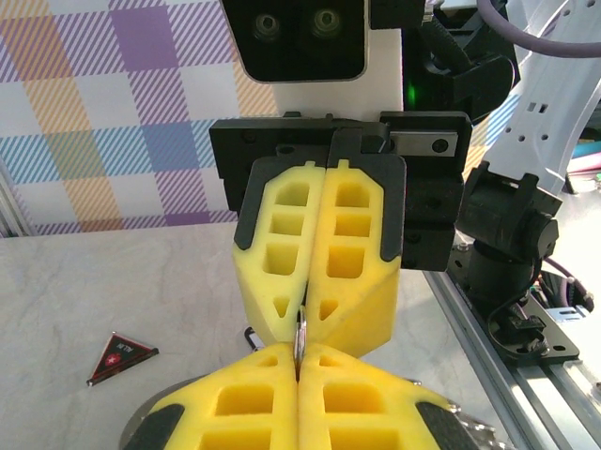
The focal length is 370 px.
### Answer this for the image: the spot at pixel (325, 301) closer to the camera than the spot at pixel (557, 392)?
yep

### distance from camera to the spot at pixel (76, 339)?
41.8 centimeters

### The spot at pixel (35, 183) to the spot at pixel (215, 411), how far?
79.5 centimeters

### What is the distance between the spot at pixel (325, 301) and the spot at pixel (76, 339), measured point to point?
42.4 centimeters

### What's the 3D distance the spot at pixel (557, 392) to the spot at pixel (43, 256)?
69.7 centimeters

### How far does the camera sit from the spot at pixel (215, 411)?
6.7 centimeters

